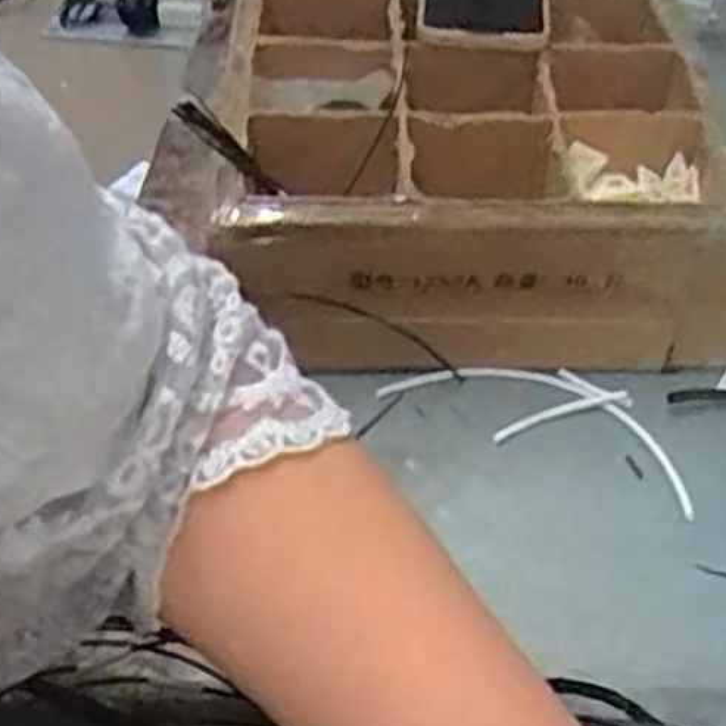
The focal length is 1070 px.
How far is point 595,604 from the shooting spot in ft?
1.57

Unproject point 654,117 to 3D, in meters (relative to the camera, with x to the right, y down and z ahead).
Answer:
(0.160, -0.135, 0.582)

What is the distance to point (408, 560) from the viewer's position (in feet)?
0.98

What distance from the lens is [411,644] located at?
28.4 centimetres

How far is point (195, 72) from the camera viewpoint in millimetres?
764

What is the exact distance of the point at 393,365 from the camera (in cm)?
56.1

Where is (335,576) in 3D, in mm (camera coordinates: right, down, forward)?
(-8, 59, 295)

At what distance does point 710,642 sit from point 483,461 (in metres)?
0.14

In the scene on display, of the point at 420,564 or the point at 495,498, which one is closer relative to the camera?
the point at 420,564

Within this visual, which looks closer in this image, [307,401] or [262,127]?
[307,401]

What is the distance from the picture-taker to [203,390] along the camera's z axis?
306mm

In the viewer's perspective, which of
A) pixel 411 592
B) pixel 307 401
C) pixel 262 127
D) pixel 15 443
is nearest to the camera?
pixel 15 443

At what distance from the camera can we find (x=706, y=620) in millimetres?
467

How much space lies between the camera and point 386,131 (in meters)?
0.56

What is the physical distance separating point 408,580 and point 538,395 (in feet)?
0.94

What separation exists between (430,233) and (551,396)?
11.6 cm

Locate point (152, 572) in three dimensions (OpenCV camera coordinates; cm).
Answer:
(-6.1, 6.1, 31.4)

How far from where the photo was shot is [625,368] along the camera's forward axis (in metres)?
0.57

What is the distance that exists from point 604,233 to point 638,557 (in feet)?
0.51

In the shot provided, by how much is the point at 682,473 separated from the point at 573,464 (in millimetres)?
54

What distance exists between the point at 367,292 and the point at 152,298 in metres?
0.25

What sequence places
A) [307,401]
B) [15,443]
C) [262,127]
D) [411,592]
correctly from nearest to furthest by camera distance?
[15,443] → [411,592] → [307,401] → [262,127]

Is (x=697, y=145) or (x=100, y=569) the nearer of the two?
(x=100, y=569)
